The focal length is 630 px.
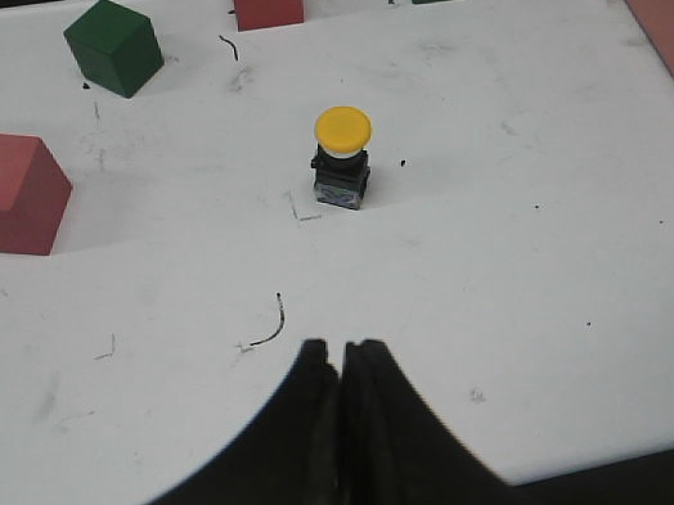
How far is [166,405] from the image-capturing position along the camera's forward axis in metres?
0.398

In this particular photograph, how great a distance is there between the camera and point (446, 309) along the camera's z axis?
428 millimetres

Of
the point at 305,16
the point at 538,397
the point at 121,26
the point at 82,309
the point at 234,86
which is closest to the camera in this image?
the point at 538,397

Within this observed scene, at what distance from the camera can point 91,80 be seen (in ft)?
1.728

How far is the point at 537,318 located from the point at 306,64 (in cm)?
28.4

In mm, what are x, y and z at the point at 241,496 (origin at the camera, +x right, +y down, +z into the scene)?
(-10, 25, 67)

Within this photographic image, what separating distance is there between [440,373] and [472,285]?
0.224 feet

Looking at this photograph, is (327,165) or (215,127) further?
(215,127)

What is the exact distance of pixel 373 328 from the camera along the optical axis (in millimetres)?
422

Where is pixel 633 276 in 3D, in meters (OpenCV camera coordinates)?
(0.207, 0.017, 0.439)

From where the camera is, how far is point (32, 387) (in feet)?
1.327

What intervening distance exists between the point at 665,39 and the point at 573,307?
0.862 feet

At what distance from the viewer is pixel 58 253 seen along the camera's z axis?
1.481 ft

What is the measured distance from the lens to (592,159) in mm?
488

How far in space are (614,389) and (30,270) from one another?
1.305ft

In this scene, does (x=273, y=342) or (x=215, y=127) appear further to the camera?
(x=215, y=127)

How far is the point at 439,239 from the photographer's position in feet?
1.493

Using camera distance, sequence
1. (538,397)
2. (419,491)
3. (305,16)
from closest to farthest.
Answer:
(419,491)
(538,397)
(305,16)

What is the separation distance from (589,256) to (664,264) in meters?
0.052

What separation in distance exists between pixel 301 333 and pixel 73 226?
18.6cm

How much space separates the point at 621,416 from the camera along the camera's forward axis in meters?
0.392

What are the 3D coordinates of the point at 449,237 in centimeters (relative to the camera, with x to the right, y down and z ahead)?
(8.2, -1.1, 45.6)

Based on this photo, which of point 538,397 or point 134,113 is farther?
point 134,113
